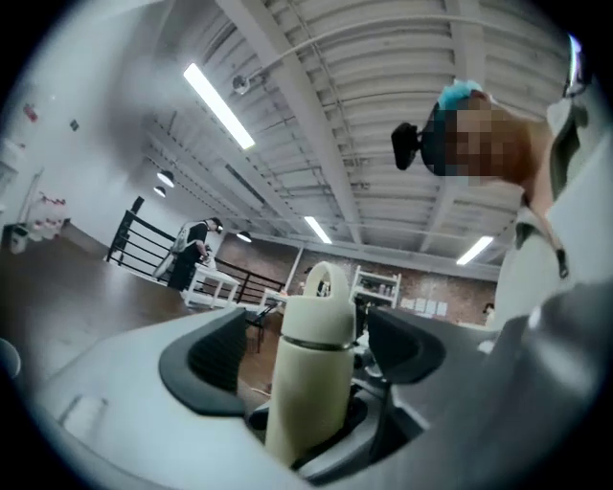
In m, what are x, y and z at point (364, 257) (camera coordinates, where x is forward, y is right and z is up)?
(3.845, 1.575, -0.506)

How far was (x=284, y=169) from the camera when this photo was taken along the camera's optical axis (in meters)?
2.54

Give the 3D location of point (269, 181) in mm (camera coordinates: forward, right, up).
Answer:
(3014, -847, 1299)

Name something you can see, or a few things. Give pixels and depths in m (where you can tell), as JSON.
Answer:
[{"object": "cup", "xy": [306, 402]}, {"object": "person", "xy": [192, 250], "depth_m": 1.604}]

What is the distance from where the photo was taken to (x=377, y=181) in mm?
2043

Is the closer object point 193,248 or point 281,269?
point 193,248

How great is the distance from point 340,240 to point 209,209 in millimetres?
5127

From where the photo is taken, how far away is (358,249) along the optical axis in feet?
12.82

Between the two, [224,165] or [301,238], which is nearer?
[224,165]

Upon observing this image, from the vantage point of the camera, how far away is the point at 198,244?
5.335 ft

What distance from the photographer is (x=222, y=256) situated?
5480 millimetres

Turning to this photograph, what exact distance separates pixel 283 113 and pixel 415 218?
112.14 inches

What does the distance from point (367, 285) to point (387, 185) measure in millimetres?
2231

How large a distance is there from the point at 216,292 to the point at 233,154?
2.58 m

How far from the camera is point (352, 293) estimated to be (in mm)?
3045

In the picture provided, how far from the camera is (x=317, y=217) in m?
3.64

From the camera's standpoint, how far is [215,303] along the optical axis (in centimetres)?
248.4
